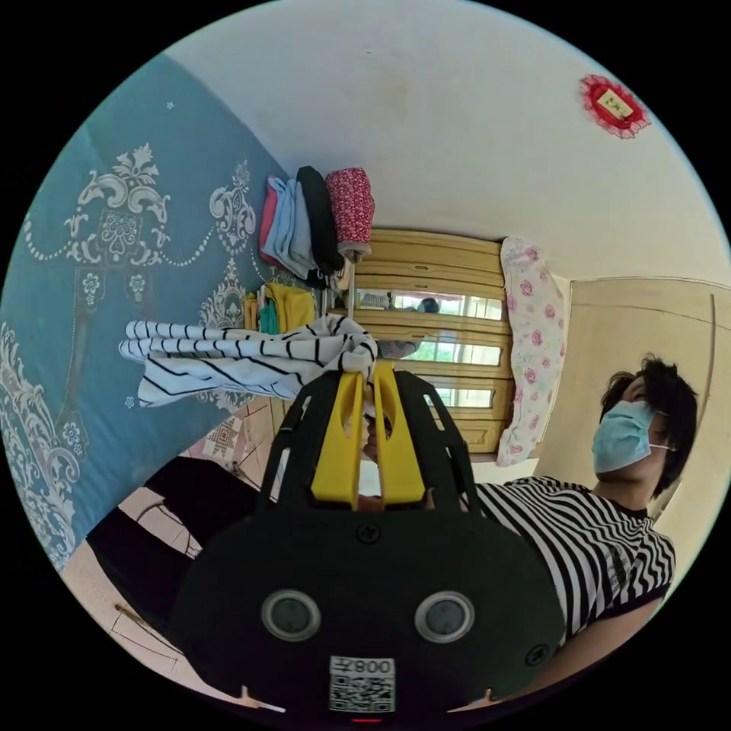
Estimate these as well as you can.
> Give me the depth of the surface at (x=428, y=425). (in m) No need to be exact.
0.08 metres
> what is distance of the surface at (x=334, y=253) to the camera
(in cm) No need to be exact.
87 centimetres
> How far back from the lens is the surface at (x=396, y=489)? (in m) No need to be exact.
0.06 metres
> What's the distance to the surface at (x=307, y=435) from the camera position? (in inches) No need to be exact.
3 inches
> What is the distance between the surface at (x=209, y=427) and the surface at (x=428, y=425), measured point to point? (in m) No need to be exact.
0.68 metres
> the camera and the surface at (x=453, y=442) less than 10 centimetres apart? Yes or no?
yes
